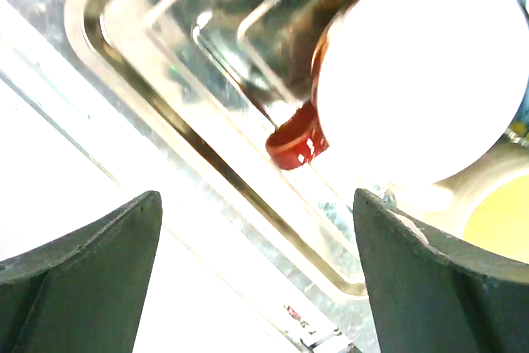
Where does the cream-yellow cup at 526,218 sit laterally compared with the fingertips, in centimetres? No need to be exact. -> 20 right
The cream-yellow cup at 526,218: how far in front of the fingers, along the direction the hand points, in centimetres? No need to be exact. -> 5
